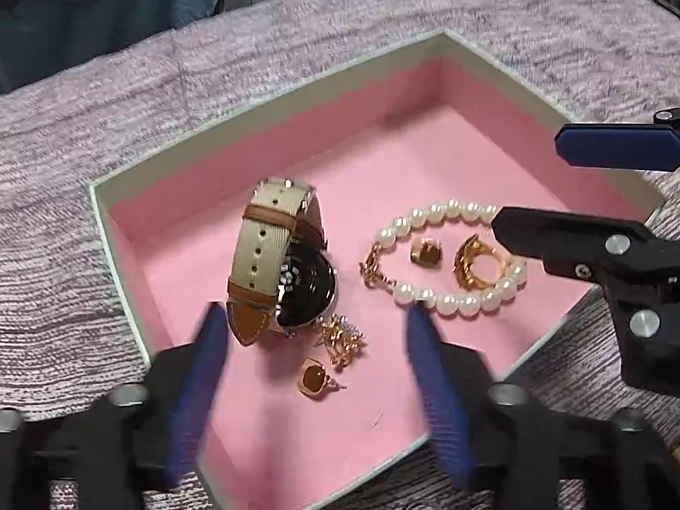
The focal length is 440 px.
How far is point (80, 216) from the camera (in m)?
0.216
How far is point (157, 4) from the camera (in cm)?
70.0
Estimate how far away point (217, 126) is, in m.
0.184
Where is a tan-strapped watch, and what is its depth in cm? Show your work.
Position in the image: (282, 212)
Edge pixels: (259, 337), (296, 181)
Apparent span = sqrt((296 - 259)^2 + (337 - 181)^2) = 160 px
Physical span: about 5.4 cm
Depth = focal length * physical span / apparent span = 440 * 5.4 / 160 = 14.8 cm
